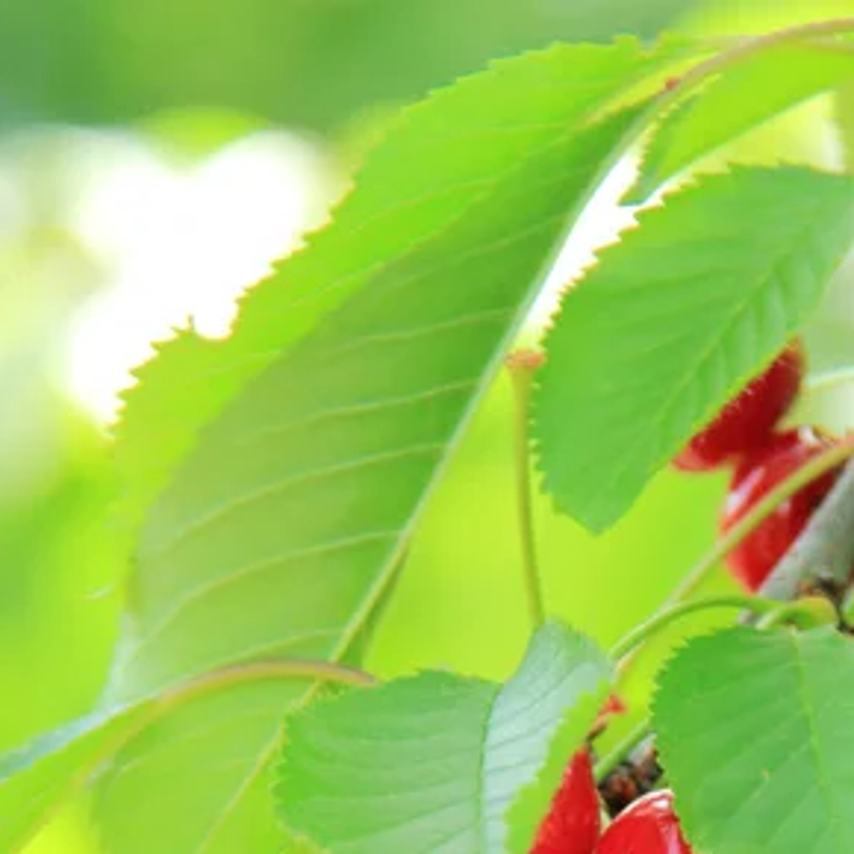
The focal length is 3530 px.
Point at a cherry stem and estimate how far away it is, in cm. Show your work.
Pixel: (525, 481)
Edges: (519, 351), (537, 628)
Size in pixels = √((537 - 519)² + (628 - 351)²) = 278 px
Real size ≈ 2.9 cm
Distance from the camera = focal length · real size / size in pixels = 3530 · 2.9 / 278 = 36.8 cm
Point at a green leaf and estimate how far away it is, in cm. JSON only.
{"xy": [331, 469], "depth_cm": 38.0}
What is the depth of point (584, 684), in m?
0.288
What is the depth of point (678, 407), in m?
0.341
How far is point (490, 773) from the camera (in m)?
0.286
